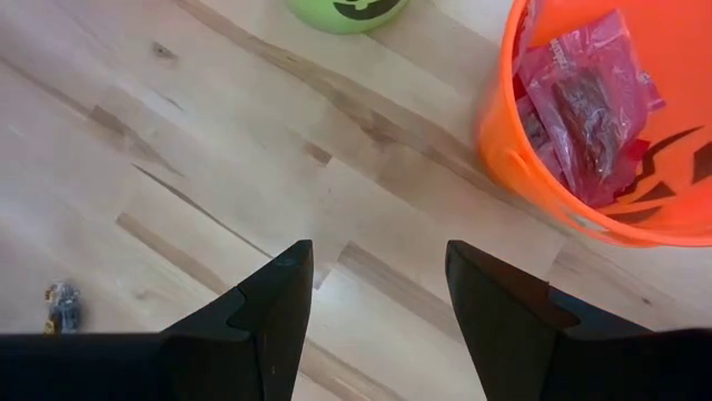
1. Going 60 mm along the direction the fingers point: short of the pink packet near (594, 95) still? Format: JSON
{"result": true}
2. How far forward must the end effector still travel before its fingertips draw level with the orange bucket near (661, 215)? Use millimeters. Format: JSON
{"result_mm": 72}
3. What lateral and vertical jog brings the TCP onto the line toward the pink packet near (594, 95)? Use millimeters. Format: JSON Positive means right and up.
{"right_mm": 138, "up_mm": 38}
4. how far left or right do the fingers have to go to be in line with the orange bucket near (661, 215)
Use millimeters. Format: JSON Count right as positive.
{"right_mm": 145}
